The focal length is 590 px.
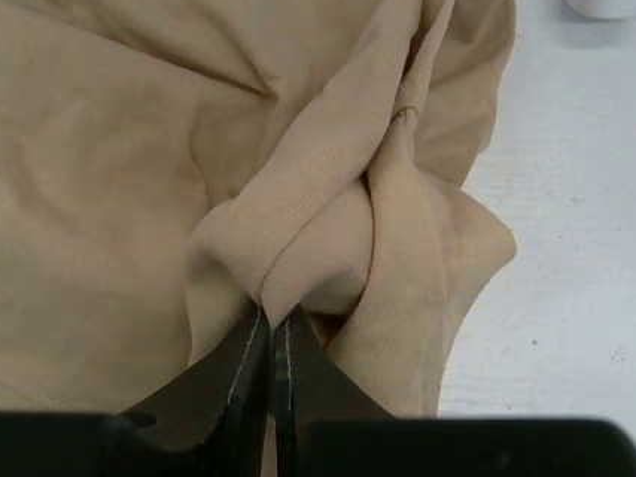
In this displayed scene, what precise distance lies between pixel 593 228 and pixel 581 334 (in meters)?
0.042

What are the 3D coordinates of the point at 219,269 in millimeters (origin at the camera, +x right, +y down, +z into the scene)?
(-24, 7, 142)

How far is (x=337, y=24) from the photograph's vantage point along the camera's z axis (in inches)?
7.45

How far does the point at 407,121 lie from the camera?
0.530 feet

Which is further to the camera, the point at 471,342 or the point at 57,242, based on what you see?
the point at 471,342

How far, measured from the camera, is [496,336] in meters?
0.230

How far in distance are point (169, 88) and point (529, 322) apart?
0.161m

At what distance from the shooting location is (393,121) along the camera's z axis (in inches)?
6.34

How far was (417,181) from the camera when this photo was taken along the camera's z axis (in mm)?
152

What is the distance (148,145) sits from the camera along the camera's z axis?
19.4cm

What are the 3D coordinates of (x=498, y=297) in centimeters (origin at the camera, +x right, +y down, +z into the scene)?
(7.1, 2.3, 23.1)

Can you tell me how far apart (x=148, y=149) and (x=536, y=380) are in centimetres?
17.0

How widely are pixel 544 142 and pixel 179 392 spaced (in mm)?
195

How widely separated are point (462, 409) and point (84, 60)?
7.36 inches

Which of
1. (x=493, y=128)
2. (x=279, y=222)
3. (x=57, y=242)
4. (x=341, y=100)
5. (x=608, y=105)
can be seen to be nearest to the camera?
(x=279, y=222)

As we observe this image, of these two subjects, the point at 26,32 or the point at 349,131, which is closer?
the point at 349,131

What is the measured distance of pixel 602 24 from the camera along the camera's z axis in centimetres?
23.9

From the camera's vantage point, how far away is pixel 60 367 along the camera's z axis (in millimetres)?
186

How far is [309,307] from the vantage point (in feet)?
0.450

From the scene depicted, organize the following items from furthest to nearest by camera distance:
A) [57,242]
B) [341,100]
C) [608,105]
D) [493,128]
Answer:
[608,105] → [493,128] → [57,242] → [341,100]

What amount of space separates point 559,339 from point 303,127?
0.143m

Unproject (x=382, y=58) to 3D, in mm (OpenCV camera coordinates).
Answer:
(18, -50, 164)

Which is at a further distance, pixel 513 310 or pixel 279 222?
pixel 513 310
